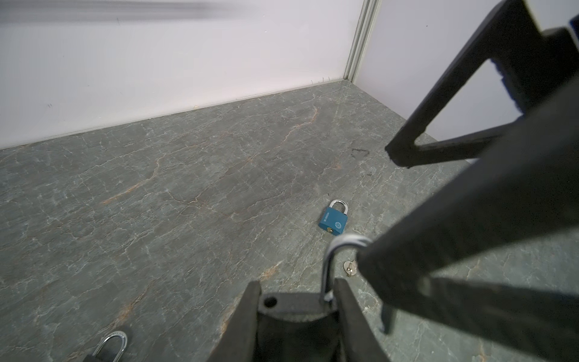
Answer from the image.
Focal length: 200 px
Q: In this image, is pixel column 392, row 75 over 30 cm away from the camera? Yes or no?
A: yes
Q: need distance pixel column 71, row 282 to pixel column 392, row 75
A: 78.7 cm
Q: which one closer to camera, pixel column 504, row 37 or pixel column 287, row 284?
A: pixel column 504, row 37
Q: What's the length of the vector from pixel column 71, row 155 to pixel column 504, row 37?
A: 55.9 cm
